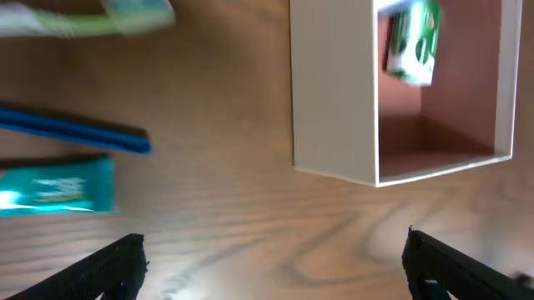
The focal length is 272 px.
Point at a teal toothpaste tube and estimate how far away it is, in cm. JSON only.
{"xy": [54, 187], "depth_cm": 15.5}
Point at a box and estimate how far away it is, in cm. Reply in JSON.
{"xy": [334, 91], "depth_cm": 18.9}
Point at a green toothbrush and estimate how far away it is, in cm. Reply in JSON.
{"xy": [92, 19], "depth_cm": 16.4}
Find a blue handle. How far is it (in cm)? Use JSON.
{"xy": [75, 131], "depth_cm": 16.1}
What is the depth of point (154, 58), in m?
0.18
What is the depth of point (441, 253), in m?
0.07
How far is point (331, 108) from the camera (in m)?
0.19
